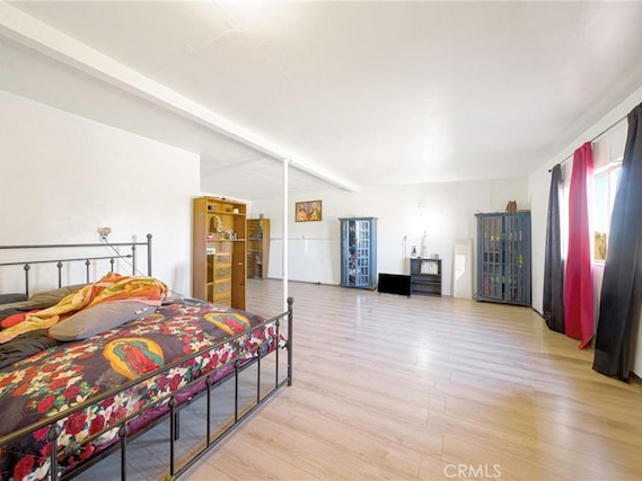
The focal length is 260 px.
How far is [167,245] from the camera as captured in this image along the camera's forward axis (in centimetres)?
365

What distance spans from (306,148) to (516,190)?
14.4 ft

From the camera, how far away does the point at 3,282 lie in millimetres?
2372

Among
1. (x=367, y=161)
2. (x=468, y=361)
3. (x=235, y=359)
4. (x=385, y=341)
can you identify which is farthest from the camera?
(x=367, y=161)

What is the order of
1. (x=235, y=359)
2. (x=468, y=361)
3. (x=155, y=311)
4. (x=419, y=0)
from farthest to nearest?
(x=468, y=361), (x=155, y=311), (x=235, y=359), (x=419, y=0)

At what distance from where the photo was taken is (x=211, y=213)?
403 cm

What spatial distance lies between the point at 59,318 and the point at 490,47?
3488mm

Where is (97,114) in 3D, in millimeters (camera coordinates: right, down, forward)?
(-2283, -1294, 2722)

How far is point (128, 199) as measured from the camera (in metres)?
3.20

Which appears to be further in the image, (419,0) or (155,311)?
(155,311)

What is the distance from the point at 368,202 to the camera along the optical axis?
21.6 feet

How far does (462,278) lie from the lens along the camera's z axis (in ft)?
17.7

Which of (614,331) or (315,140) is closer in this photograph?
(614,331)

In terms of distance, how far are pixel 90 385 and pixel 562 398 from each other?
3.19 meters

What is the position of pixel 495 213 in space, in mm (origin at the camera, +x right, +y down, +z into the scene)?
(3398, -522, 4935)

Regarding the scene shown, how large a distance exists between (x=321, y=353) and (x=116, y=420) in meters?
1.95

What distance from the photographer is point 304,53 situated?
177 cm

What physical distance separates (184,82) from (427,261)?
5377 millimetres

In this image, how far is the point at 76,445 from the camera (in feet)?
3.52

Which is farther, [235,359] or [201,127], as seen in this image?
[201,127]

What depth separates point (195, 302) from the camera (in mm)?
2651

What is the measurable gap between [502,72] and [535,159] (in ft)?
9.48

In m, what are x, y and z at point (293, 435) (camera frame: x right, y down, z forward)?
(-0.17, 1.29, 1.72)
